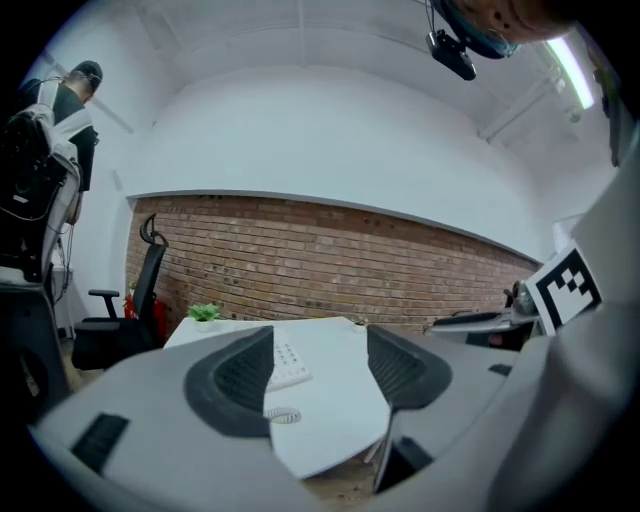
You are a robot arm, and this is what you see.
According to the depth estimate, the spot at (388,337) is 0.075 m from the camera.
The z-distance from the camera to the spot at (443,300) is 0.947 m.
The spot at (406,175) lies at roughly 0.869 m from the camera.
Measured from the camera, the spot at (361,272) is 0.937 m away.
